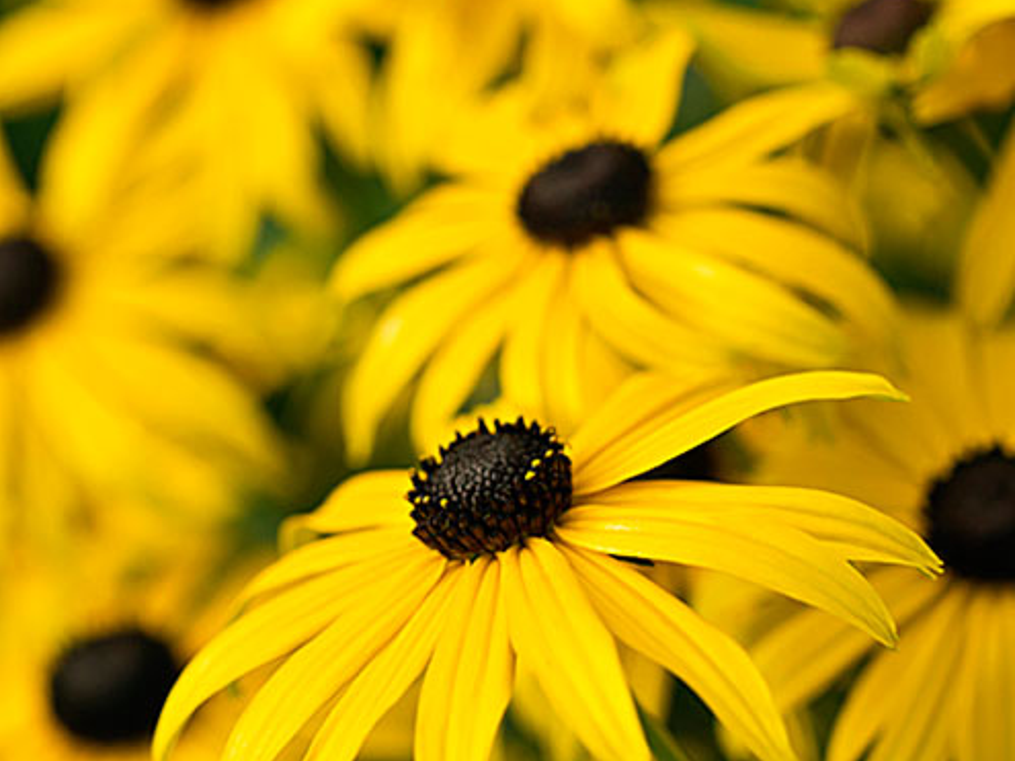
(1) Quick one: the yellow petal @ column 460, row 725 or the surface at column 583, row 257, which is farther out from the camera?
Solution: the surface at column 583, row 257
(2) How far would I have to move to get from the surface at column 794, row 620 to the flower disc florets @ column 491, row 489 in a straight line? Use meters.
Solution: around 0.033 meters
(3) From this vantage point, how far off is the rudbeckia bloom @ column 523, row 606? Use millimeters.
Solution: around 236 millimeters
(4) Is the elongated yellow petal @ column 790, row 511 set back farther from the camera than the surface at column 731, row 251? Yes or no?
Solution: no
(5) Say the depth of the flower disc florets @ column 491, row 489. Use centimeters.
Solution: around 24.5 centimeters
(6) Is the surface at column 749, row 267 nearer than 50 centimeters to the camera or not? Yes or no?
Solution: yes
